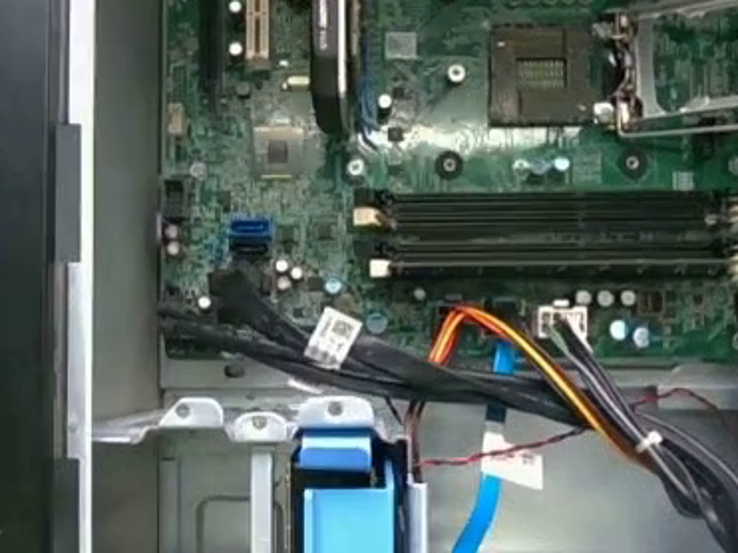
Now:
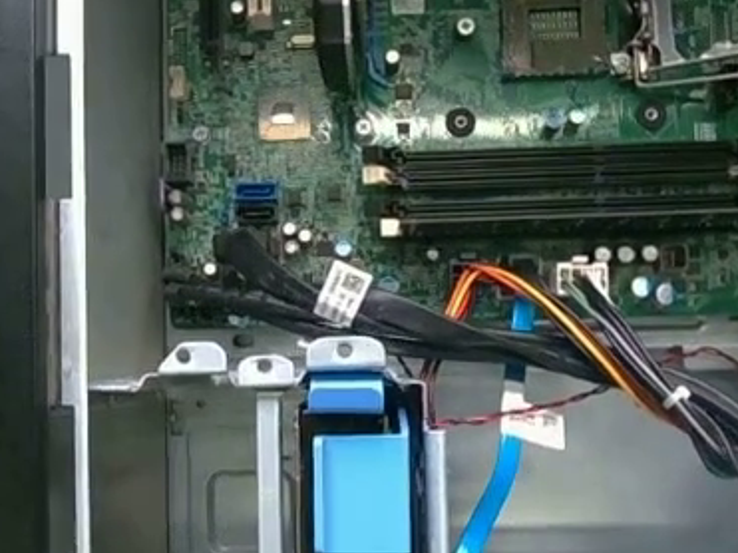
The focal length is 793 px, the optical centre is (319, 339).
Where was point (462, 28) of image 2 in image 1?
[452, 75]
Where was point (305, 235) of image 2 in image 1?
[297, 272]
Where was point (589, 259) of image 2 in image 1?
[570, 303]
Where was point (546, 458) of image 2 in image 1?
[523, 493]
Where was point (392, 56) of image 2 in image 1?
[385, 100]
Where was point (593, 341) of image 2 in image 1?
[571, 386]
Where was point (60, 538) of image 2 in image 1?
out of view
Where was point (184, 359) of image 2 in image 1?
[183, 414]
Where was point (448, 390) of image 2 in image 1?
[432, 428]
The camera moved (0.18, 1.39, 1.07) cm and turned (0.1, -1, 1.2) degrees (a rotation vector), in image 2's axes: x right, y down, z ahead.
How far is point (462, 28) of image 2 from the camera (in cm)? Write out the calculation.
Same point in image 1: (452, 75)
Lens distortion: small
Without the rotation = (452, 75) rotated by (-0.1, 1, -1.2) degrees = (461, 73)
Disparity in y = 73 − 28 = 45 px
Pixels from centre = 73 − 339 = -266 px
Depth = (focal length × move down − pixels from centre × move ahead) ÷ disparity = (793 × 1.39 − (-266) × 1.07) ÷ 45 = (1102.27 − (-284.62)) ÷ 45 = 1386.89 ÷ 45 = 30.8 cm
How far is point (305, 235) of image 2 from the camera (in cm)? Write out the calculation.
Same point in image 1: (297, 272)
Lens distortion: small
Without the rotation = (297, 272) rotated by (-0.1, 1, -1.2) degrees = (309, 274)
Disparity in y = 274 − 235 = 39 px
Pixels from centre = 274 − 339 = -65 px
Depth = (focal length × move down − pixels from centre × move ahead) ÷ disparity = (793 × 1.39 − (-65) × 1.07) ÷ 39 = (1102.27 − (-69.55)) ÷ 39 = 1171.82 ÷ 39 = 30.0 cm
